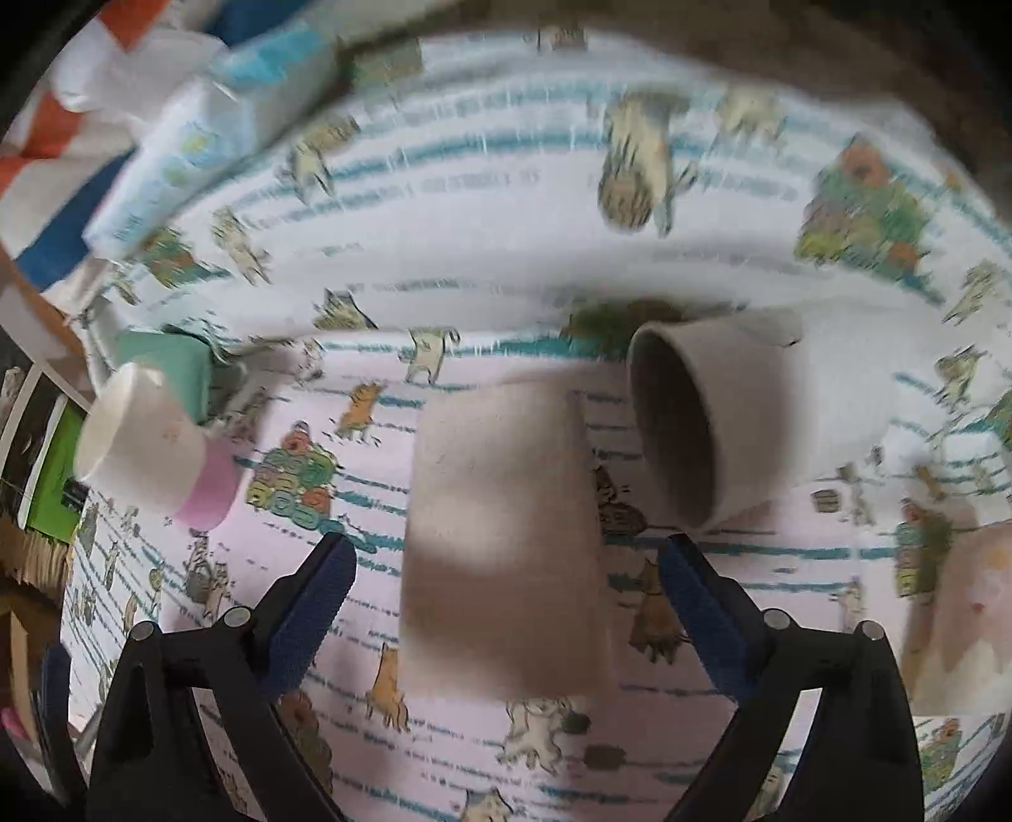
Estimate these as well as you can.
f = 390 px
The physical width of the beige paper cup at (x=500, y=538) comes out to 0.06 meters.
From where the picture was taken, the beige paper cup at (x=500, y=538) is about 0.11 meters away.
